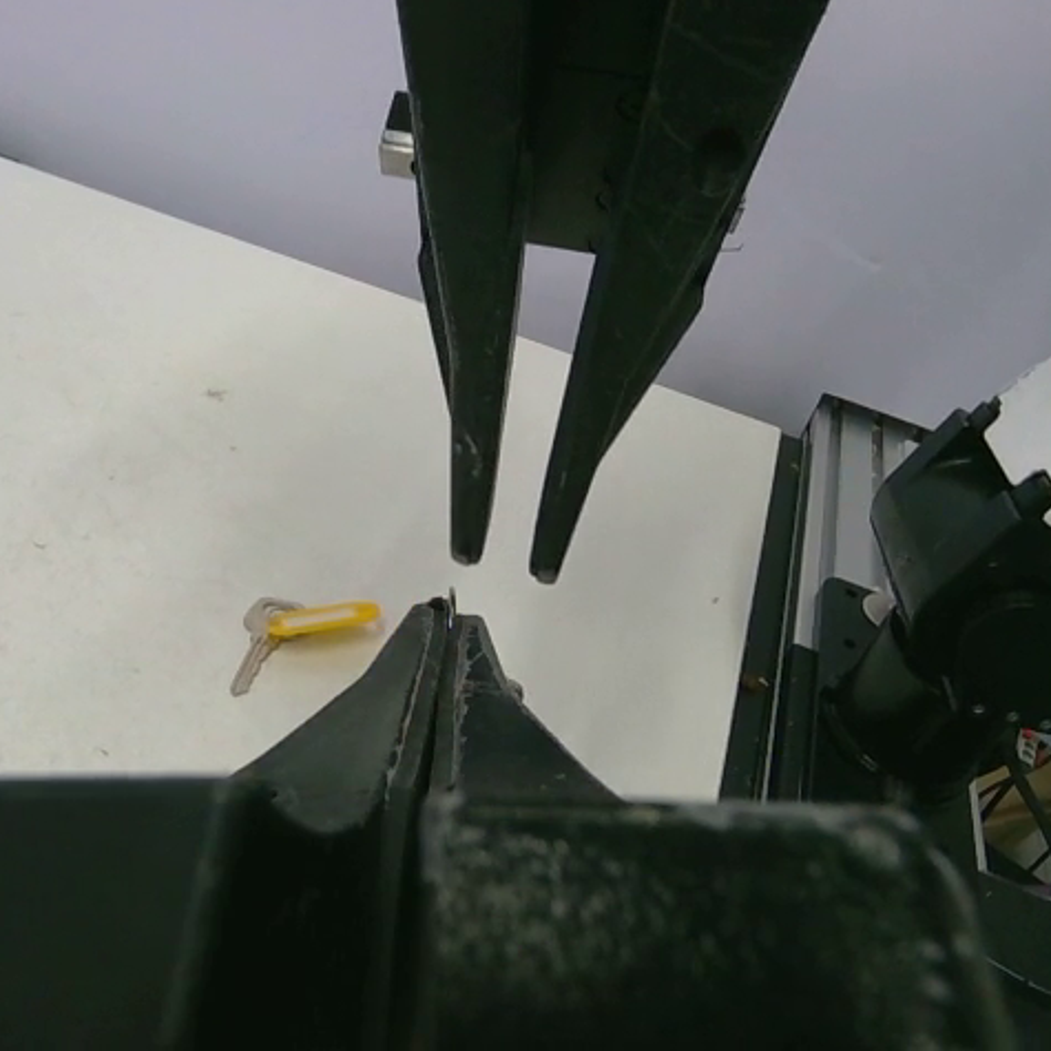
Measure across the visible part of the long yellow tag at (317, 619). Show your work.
Real size ≈ 4.7 cm
Edges: (268, 628), (379, 609)
Size in pixels = √((379 - 268)² + (628 - 609)²) = 113 px
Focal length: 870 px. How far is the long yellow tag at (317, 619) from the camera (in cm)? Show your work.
Depth = focal length · real size / size in pixels = 870 · 4.7 / 113 = 36.2 cm
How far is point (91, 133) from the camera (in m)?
0.705
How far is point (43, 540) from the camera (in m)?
0.389
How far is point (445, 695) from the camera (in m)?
0.102
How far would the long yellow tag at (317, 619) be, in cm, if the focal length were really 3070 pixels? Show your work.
Depth = focal length · real size / size in pixels = 3070 · 4.7 / 113 = 127.7 cm
